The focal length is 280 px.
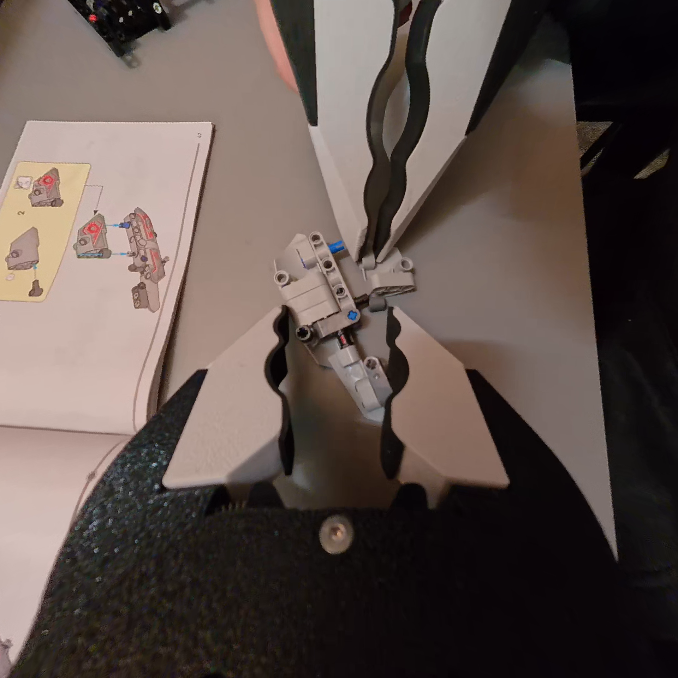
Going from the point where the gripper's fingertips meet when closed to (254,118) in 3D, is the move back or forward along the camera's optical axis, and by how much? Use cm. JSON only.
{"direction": "forward", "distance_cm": 3.5}

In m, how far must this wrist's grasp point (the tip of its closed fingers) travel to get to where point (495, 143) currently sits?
0.148

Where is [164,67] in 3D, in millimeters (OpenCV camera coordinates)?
(-123, -192, 201)

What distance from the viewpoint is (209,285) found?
0.530 feet

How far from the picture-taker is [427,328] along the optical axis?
15.2 centimetres

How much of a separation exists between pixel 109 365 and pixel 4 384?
0.175ft

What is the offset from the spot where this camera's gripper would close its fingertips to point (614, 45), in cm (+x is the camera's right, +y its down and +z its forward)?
(18.5, -18.2, 3.8)

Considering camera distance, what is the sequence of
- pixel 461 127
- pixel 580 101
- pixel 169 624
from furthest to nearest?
pixel 580 101 > pixel 461 127 > pixel 169 624

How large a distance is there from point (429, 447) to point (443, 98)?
0.122 m

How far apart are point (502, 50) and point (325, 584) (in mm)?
159

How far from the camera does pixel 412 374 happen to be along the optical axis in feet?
0.300

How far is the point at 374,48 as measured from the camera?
0.303 ft

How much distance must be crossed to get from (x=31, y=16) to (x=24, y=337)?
0.262 meters

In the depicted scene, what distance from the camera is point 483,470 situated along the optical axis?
0.064m

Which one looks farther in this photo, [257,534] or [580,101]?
[580,101]

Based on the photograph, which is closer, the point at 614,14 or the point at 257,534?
the point at 257,534

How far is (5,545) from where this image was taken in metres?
0.111

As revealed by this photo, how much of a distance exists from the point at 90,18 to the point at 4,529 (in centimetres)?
29.5

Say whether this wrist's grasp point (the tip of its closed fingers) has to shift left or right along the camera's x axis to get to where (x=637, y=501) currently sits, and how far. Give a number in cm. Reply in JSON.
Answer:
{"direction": "right", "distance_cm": 14.7}

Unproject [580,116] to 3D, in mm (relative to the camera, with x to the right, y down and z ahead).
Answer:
(200, -184, 235)

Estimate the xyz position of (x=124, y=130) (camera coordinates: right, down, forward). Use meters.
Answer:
(-0.142, -0.138, 0.188)

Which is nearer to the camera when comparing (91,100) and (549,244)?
(549,244)

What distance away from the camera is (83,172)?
0.181 m

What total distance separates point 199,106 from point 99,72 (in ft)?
0.272

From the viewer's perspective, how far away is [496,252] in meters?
0.161

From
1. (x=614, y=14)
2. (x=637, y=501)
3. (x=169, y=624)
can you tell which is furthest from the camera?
(x=614, y=14)

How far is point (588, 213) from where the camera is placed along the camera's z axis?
188mm
